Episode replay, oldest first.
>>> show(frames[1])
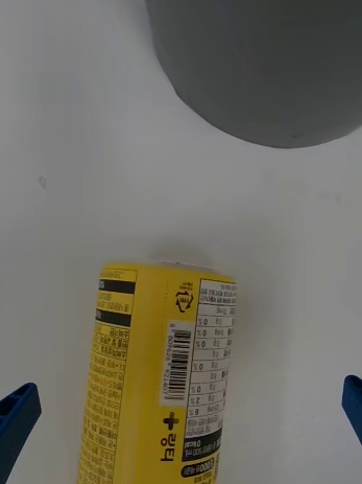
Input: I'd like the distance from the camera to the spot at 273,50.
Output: 0.152 meters
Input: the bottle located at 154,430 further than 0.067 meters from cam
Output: yep
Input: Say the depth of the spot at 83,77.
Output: 0.242 meters
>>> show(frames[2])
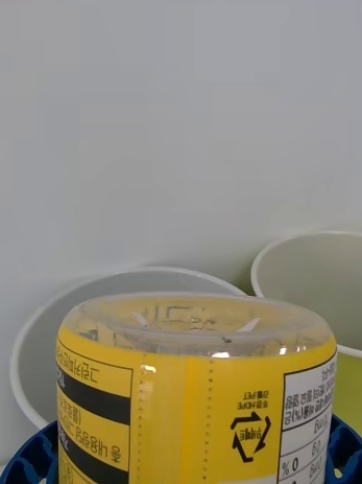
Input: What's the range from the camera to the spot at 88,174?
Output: 0.353 meters
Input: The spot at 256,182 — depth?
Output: 0.420 meters
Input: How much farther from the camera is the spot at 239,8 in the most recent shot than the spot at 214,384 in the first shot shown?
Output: 0.176 meters
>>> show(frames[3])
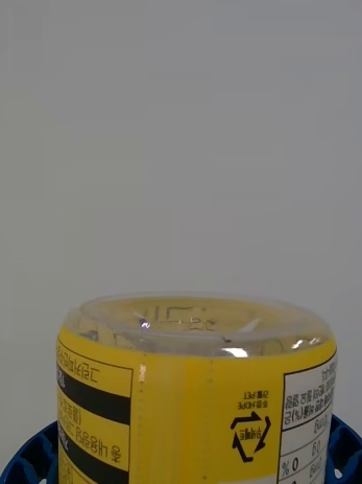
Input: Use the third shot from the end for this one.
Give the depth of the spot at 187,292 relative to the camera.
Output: 0.162 meters
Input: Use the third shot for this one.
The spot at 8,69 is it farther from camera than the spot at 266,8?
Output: nope
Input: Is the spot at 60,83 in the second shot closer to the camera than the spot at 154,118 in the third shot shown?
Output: nope
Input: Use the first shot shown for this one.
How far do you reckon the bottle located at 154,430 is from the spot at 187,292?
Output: 0.055 meters
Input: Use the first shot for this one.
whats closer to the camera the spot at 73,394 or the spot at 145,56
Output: the spot at 73,394
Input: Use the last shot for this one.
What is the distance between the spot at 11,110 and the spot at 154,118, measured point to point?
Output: 0.076 meters
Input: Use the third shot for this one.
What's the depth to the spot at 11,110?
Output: 0.224 meters
